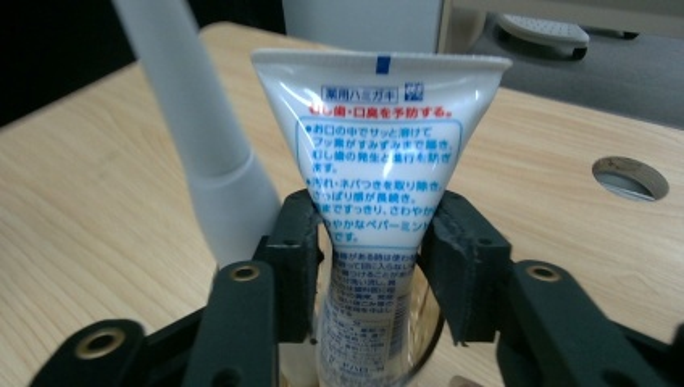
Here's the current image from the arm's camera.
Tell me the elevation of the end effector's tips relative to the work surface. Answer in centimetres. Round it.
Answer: 12 cm.
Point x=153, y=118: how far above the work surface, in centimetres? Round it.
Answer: 0 cm.
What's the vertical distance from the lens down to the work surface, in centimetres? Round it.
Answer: 20 cm.
